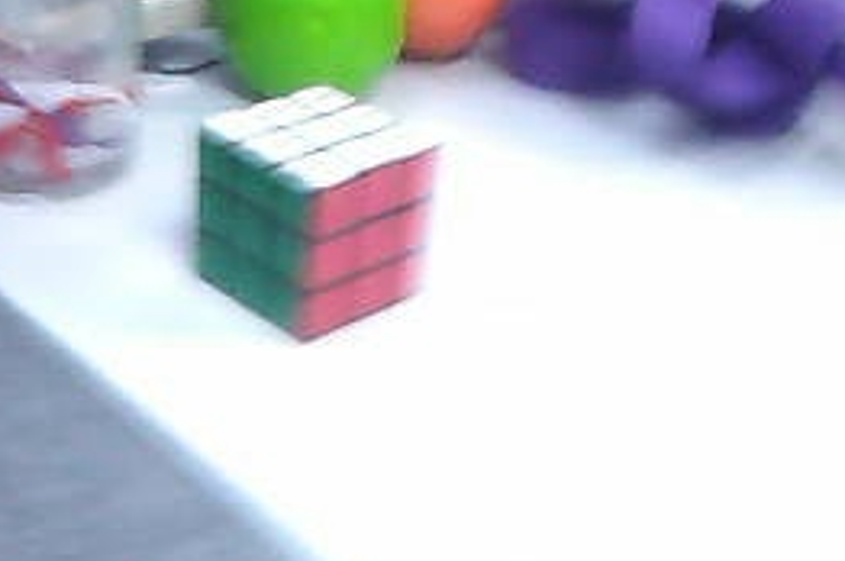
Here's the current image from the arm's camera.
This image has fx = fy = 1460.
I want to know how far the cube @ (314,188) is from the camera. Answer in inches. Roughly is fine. 17 inches
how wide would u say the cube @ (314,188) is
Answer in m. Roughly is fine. 0.07 meters
